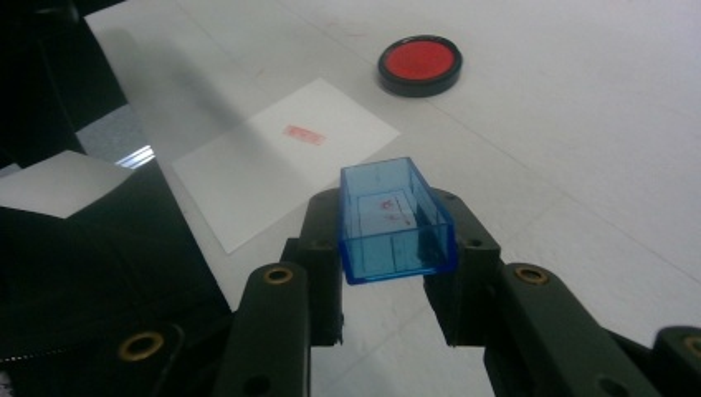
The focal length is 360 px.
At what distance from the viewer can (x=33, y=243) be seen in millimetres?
229

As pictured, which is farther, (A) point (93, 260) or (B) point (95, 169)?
(B) point (95, 169)

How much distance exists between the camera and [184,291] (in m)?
0.22

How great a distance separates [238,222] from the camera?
0.795 ft

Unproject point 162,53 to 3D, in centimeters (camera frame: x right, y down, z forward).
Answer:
(-20.2, -15.5, 38.5)

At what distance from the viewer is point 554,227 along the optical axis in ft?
0.68

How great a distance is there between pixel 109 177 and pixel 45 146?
170 millimetres

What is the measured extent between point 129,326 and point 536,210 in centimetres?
25.2

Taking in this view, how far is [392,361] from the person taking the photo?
0.18 m

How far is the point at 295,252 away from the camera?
0.258ft

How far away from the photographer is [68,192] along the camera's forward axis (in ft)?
0.99

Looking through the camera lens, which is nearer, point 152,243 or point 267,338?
point 267,338

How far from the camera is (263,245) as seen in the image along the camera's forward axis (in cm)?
22.9

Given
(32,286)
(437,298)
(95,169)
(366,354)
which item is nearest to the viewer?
(437,298)

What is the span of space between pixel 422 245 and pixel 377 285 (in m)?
0.13

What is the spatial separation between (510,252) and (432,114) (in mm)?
122

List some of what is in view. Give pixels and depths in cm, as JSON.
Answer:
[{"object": "white paper sheet", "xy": [281, 156], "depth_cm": 27.2}]

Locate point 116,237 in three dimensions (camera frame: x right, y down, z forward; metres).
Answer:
(-0.161, 0.027, 0.246)
